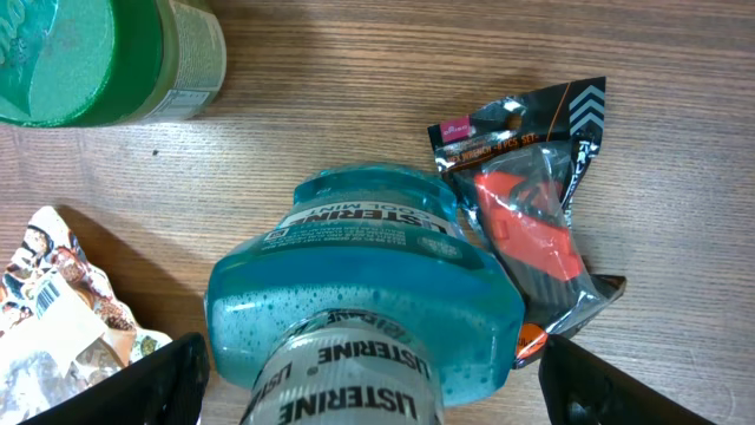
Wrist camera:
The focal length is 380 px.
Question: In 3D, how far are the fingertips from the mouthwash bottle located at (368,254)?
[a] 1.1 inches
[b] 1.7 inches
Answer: [a]

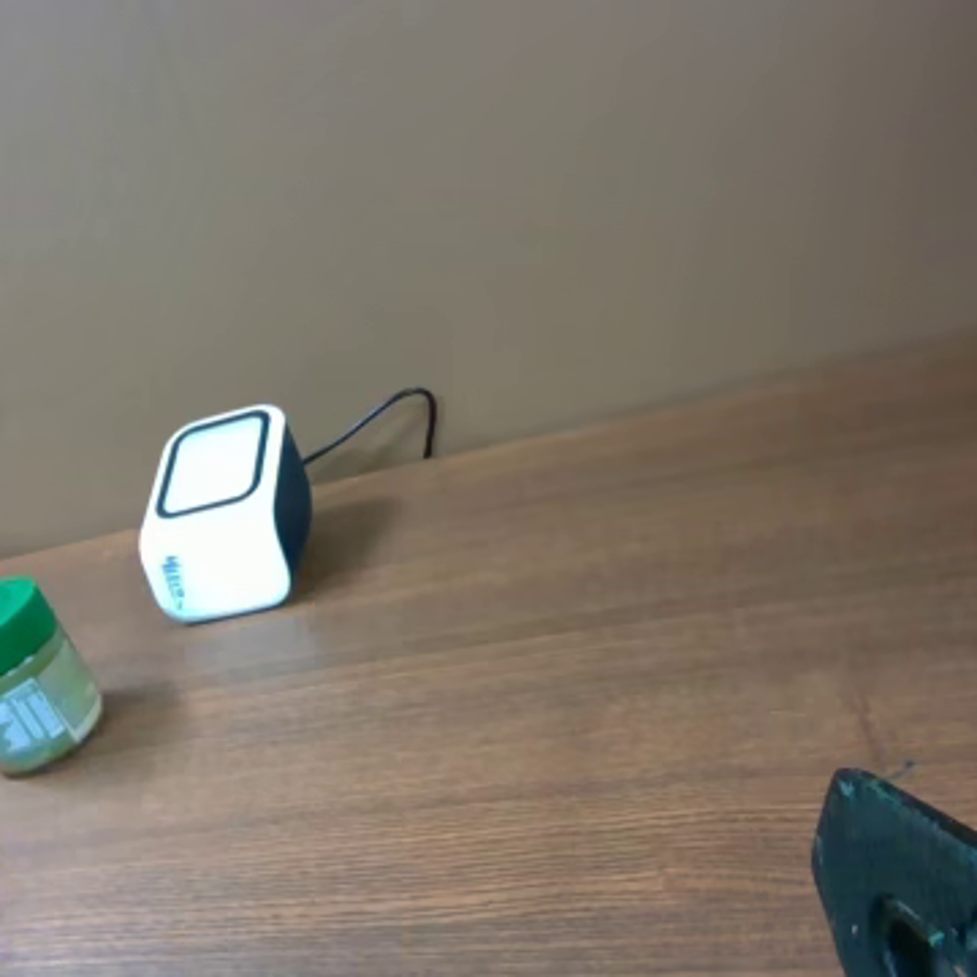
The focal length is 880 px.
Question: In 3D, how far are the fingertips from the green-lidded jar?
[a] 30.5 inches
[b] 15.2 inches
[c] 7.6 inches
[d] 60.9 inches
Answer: [b]

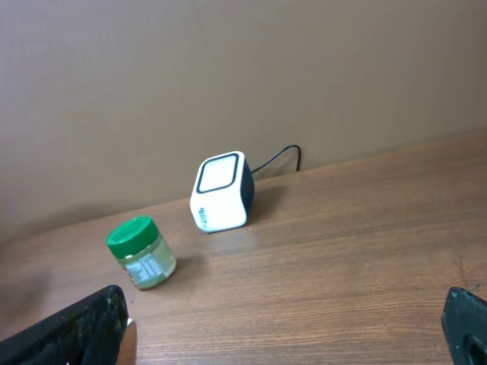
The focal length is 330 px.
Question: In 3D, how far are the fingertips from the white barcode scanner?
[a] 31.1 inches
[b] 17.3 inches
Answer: [b]

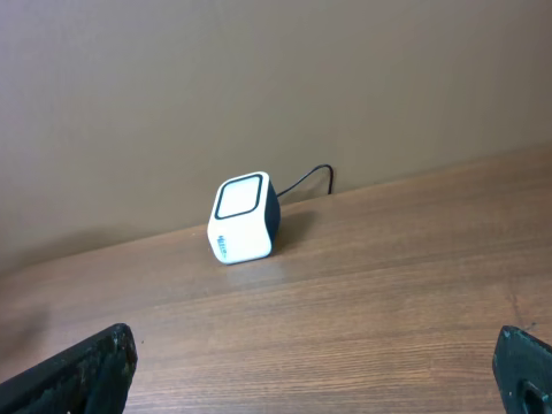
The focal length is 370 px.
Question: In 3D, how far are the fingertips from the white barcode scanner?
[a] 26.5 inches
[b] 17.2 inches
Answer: [b]

